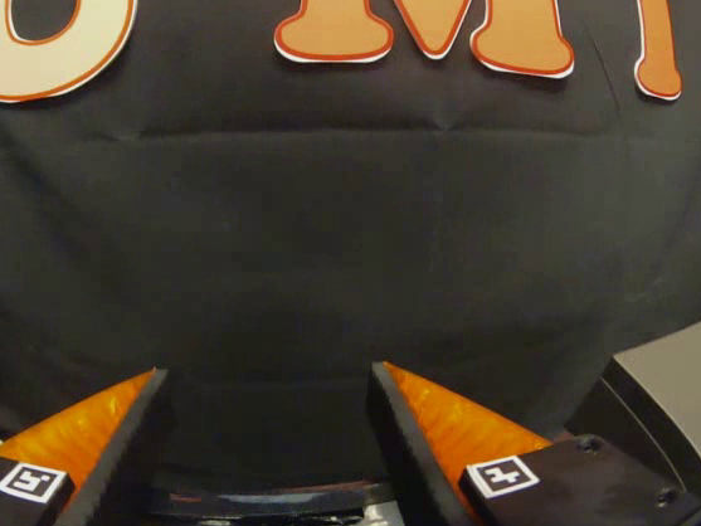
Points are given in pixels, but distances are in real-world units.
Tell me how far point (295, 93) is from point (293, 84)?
11 millimetres

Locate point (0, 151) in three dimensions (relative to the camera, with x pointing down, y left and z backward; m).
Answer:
(-0.152, 0.438, -0.364)

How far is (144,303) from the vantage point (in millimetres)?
484

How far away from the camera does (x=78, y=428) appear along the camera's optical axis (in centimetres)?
9.2

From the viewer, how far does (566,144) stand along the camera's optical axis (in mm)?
467

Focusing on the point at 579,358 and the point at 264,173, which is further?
the point at 579,358

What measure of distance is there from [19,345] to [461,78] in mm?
785

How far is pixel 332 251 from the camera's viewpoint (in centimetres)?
48.0

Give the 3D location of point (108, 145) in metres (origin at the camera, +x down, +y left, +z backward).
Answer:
(-0.147, 0.265, -0.383)

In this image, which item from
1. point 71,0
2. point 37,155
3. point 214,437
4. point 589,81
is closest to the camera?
point 71,0

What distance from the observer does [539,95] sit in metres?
0.429

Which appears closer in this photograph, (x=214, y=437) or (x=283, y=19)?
(x=283, y=19)

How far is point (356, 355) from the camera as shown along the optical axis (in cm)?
56.0

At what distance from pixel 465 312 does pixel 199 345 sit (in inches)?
14.34

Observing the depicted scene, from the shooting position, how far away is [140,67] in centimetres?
34.6

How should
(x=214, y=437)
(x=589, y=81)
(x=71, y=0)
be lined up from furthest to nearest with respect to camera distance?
(x=214, y=437), (x=589, y=81), (x=71, y=0)

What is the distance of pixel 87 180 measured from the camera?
15.71 inches

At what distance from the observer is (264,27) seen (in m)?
0.347

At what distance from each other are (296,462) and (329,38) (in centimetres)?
75.3

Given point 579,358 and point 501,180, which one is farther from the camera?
point 579,358

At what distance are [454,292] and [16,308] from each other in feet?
2.106

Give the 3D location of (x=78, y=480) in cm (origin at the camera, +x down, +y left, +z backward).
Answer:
(6.3, 6.0, -6.9)

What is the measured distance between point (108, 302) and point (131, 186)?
19.2 centimetres
